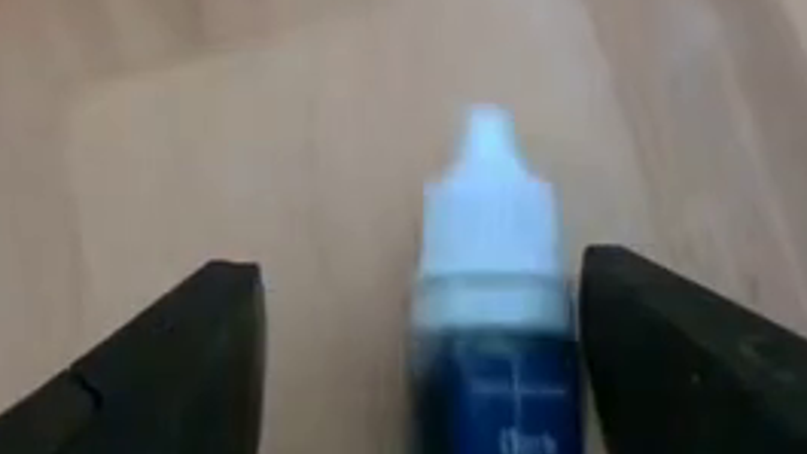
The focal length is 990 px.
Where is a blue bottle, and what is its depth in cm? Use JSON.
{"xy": [491, 370], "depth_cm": 9.7}
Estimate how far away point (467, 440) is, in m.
0.095
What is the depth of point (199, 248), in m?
0.122
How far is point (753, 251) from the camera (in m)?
0.114
